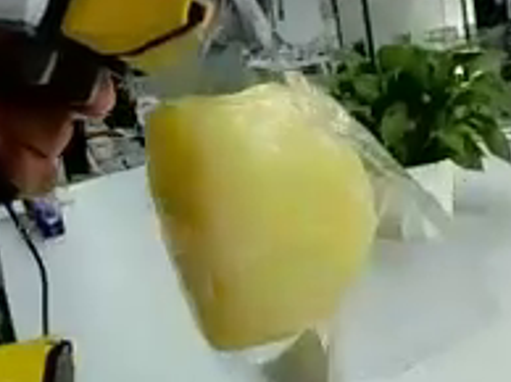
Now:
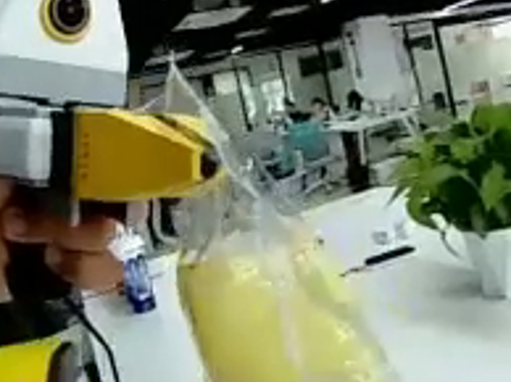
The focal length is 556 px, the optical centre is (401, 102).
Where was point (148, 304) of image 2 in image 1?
[57, 228]
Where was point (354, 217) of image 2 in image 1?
hidden
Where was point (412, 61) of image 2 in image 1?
[334, 8]
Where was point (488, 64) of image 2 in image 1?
[411, 17]
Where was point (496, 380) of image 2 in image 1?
[388, 315]
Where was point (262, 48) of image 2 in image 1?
out of view
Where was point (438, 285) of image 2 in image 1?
hidden
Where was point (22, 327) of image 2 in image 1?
out of view
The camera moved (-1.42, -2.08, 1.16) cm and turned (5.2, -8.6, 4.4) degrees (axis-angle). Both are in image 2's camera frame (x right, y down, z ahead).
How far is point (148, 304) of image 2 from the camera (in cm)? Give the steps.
Same point in image 1: (57, 228)
Lens distortion: too large to triangulate
Depth by eye ~ 113.8 cm
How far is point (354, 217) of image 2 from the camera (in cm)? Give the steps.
Same point in image 1: hidden, so can't triangulate
Depth by eye ~ 168.3 cm
